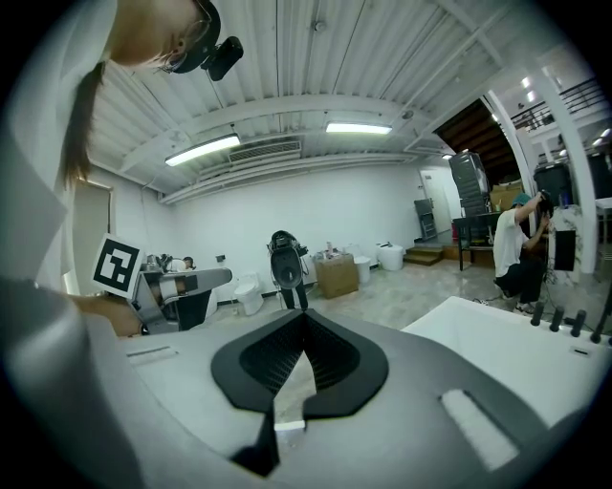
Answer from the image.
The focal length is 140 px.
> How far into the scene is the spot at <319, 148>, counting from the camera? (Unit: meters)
2.77m
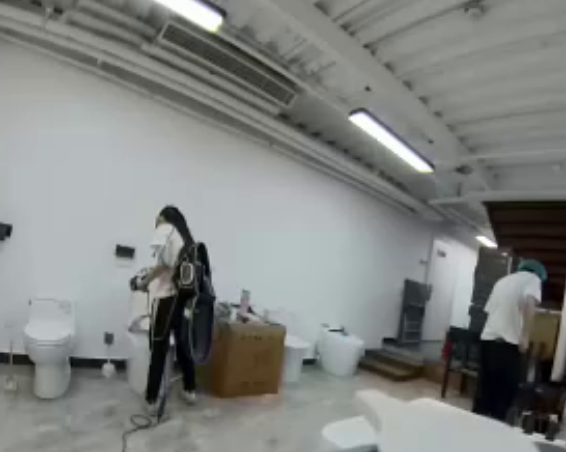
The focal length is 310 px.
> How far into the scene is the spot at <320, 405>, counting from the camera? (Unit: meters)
2.51m
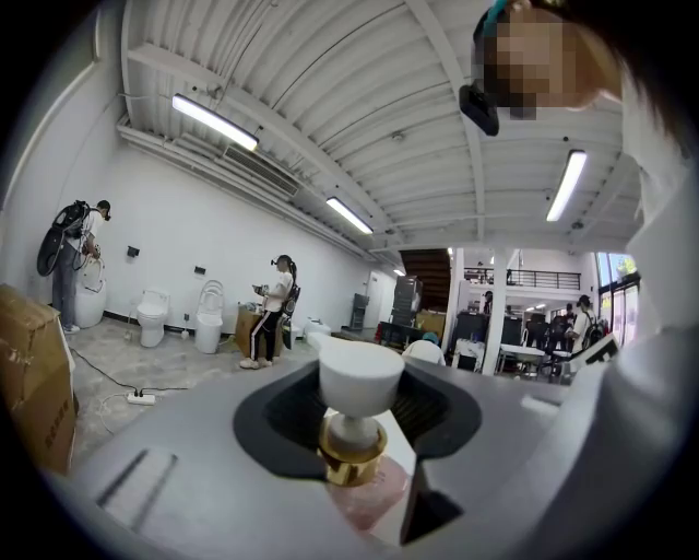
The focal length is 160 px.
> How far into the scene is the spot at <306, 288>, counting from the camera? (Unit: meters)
3.60m
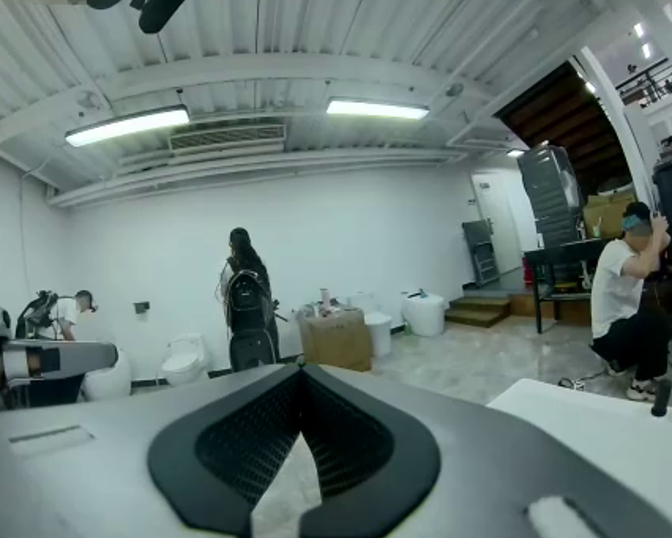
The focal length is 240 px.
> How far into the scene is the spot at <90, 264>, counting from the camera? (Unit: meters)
2.12m
